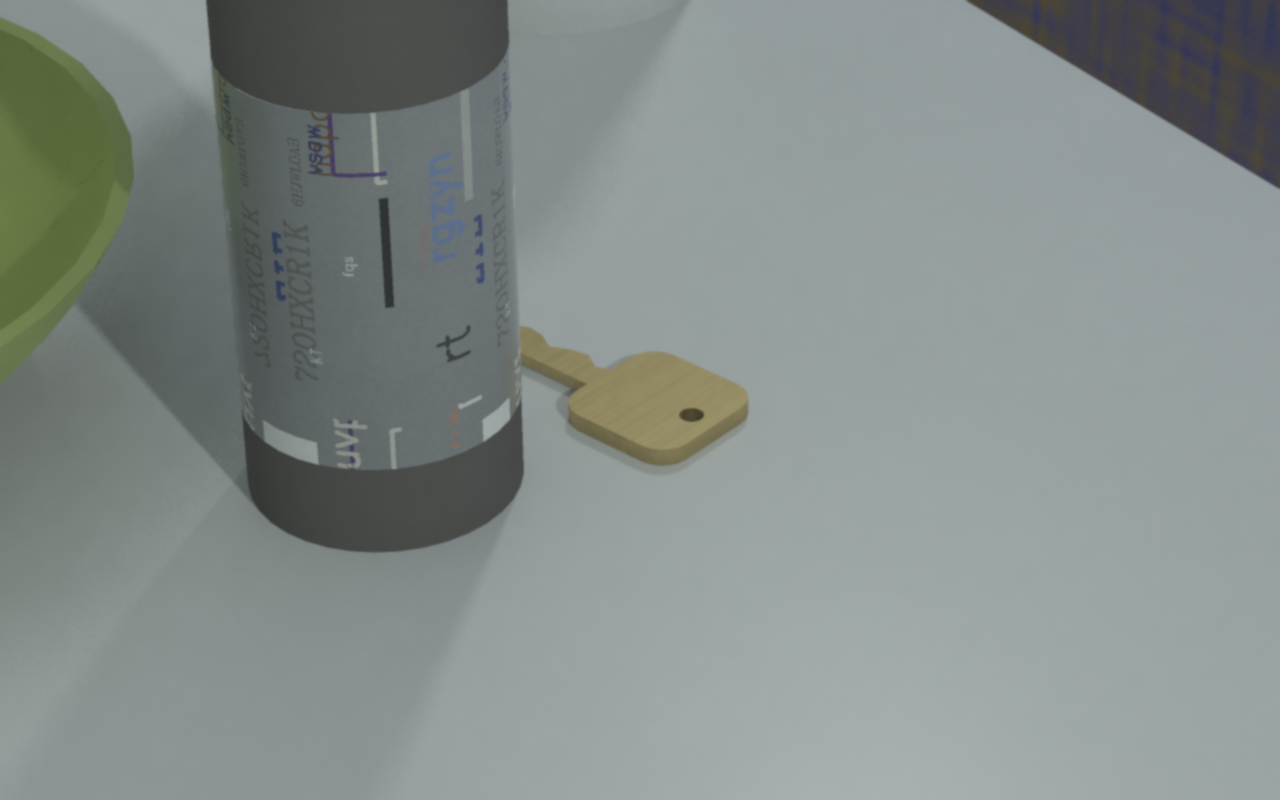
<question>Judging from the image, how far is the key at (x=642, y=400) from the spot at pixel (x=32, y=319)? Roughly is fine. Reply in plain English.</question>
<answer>The distance is about 10 centimeters.</answer>
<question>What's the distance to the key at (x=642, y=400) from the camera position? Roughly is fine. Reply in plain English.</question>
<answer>About 55 centimeters.</answer>
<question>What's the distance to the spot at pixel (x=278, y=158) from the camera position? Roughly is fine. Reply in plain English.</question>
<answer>49 centimeters, roughly.</answer>
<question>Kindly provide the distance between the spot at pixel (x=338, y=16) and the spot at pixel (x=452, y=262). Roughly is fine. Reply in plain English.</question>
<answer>roughly 4 centimeters</answer>
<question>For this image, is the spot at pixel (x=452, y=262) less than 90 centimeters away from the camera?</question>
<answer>Yes</answer>
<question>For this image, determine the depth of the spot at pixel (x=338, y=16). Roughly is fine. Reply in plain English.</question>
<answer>Approximately 48 centimeters.</answer>
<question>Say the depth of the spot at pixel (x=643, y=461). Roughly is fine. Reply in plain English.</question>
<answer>About 54 centimeters from the camera.</answer>
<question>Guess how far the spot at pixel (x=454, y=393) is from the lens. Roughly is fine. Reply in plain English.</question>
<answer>51 centimeters.</answer>
